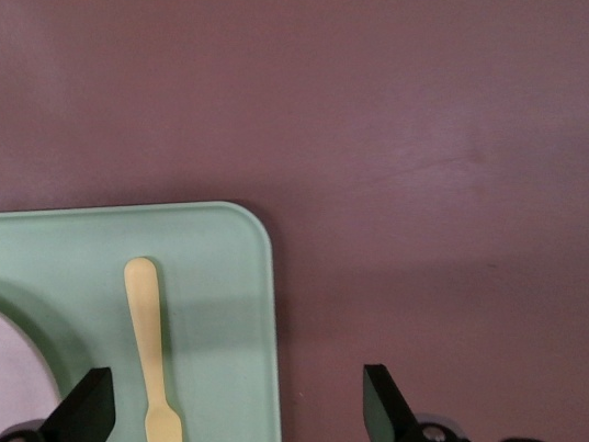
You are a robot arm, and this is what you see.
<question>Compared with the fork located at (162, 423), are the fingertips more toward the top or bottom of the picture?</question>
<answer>Top.</answer>
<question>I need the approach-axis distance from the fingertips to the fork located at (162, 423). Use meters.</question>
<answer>0.125 meters.</answer>
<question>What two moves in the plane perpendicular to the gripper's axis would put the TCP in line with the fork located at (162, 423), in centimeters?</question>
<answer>Left: 6.2 centimeters, then down: 10.2 centimeters.</answer>
